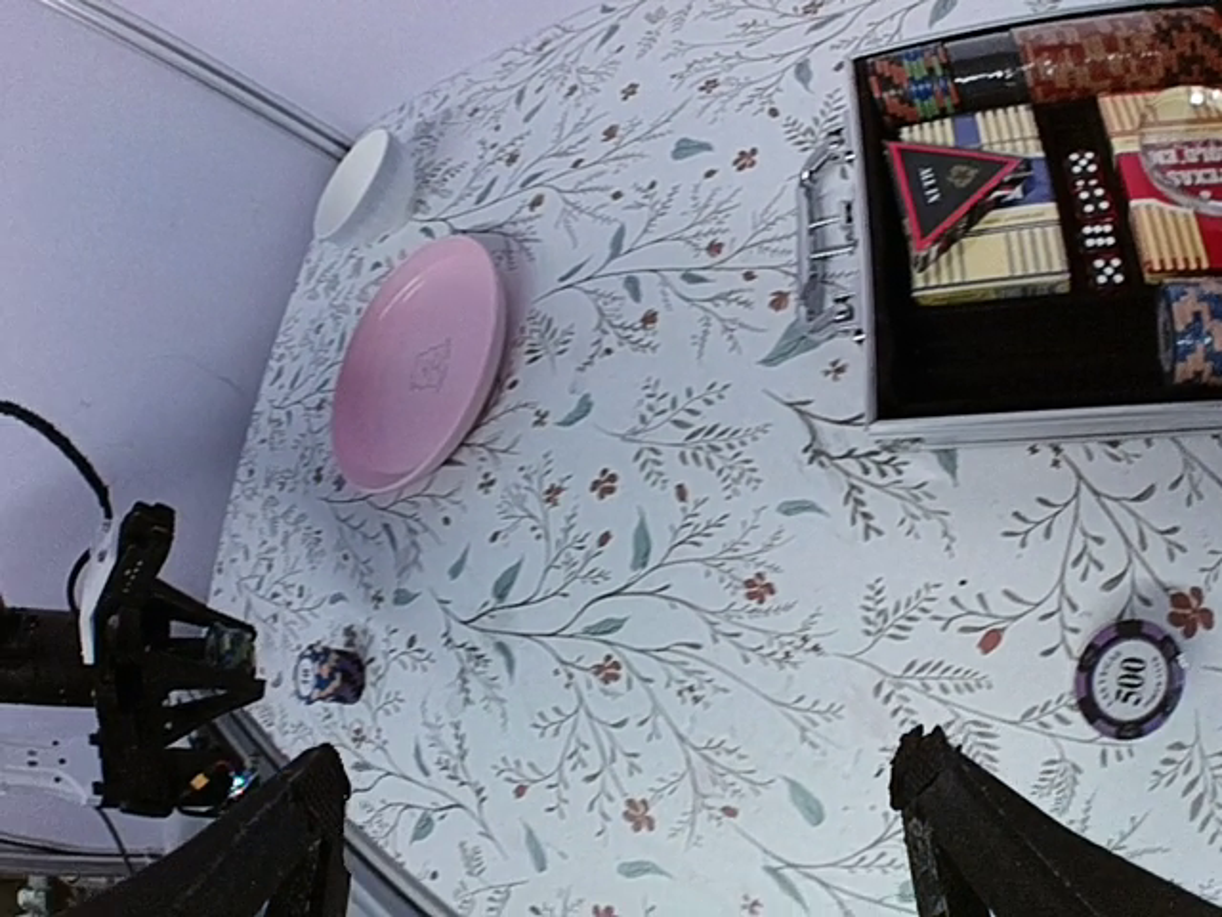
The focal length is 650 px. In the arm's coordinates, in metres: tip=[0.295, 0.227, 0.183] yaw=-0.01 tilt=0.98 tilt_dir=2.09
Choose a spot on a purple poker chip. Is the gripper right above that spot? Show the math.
Purple poker chip: pixel (1131, 667)
Spot straight below the gripper: (893, 712)
Offset right in the image ≈ 0.092 m
Offset up in the image ≈ 0.005 m
Image right, in the arm's axes = (cos(yaw), sin(yaw)) = (cos(-0.01), sin(-0.01)) = (1.000, -0.010)
Image up, in the arm's axes = (-sin(yaw), cos(yaw)) = (0.010, 1.000)
Move = offset right · image right + offset up · image up = 0.092 · (1.000, -0.010) + 0.005 · (0.010, 1.000) = (0.092, 0.004) m
New position = tip + move = (0.295, 0.227) + (0.092, 0.004) = (0.387, 0.231) m
Distance to move = √(0.092² + 0.004²) = 0.092 m
Lined up (within 0.02 m)? 0.092 ≥ 0.02, so no
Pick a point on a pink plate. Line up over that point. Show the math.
Pink plate: pixel (422, 362)
Spot straight below the gripper: (893, 712)
Offset right in the image ≈ -0.300 m
Offset up in the image ≈ 0.252 m
Image right, in the arm's axes = (cos(yaw), sin(yaw)) = (cos(-0.01), sin(-0.01)) = (1.000, -0.010)
Image up, in the arm's axes = (-sin(yaw), cos(yaw)) = (0.010, 1.000)
Move = offset right · image right + offset up · image up = -0.300 · (1.000, -0.010) + 0.252 · (0.010, 1.000) = (-0.297, 0.255) m
New position = tip + move = (0.295, 0.227) + (-0.297, 0.255) = (-0.002, 0.482) m
Distance to move = √((-0.297)² + 0.255²) = 0.391 m
Lined up to begin with (within 0.02 m)? 0.391 ≥ 0.02, so no
